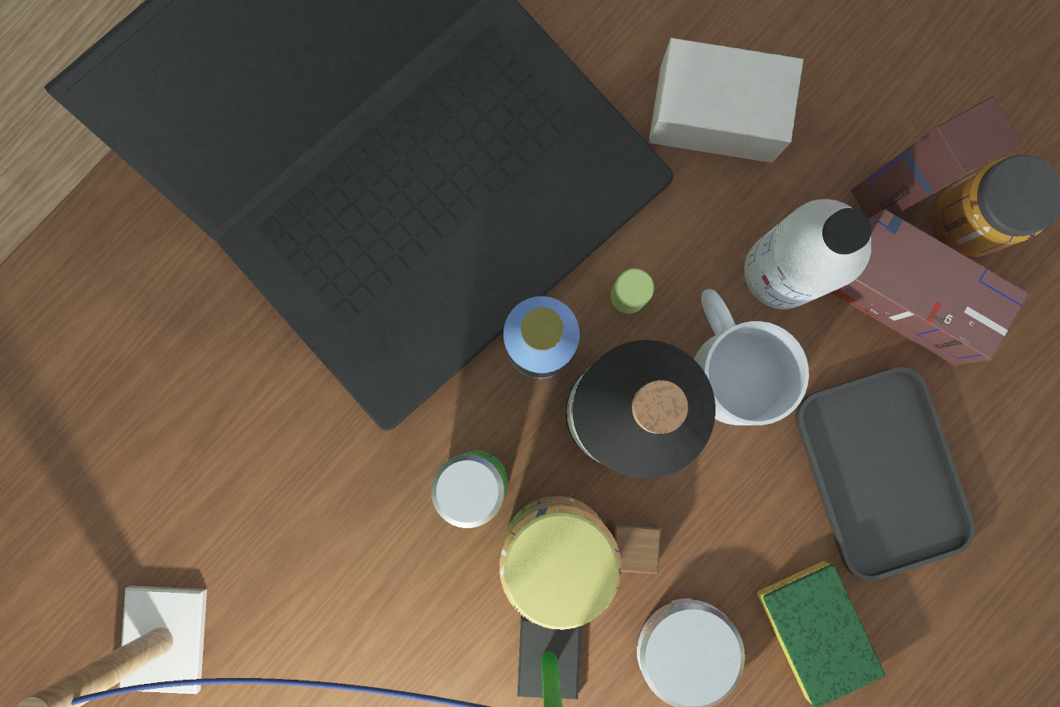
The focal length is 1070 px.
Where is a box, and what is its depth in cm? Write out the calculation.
Pixel: (725, 100)
Endpoints: (656, 89), (795, 112)
Apparent size = sqrt((795 - 656)^2 + (112 - 89)^2) = 141 px
Real size: about 11.2 cm
Depth = focal length * real size / apparent size = 1070 * 11.2 / 141 = 85.0 cm
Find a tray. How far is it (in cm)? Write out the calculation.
Pixel: (884, 473)
Endpoints: (853, 380), (916, 567)
Apparent size = sqrt((916 - 853)^2 + (567 - 380)^2) = 197 px
Real size: about 16.4 cm
Depth = focal length * real size / apparent size = 1070 * 16.4 / 197 = 89.1 cm
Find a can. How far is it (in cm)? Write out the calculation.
Pixel: (469, 488)
Endpoints: (456, 525), (481, 451)
Apparent size = sqrt((481 - 456)^2 + (525 - 451)^2) = 78 px
Real size: about 5.6 cm
Depth = focal length * real size / apparent size = 1070 * 5.6 / 78 = 76.8 cm
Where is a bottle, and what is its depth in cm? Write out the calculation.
Pixel: (541, 336)
Endpoints: (503, 337), (579, 337)
Apparent size = 579 - 503 = 76 px
Real size: about 5.6 cm
Depth = focal length * real size / apparent size = 1070 * 5.6 / 76 = 78.8 cm
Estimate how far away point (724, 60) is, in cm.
86.2
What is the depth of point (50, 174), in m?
1.619
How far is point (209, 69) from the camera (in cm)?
80.1
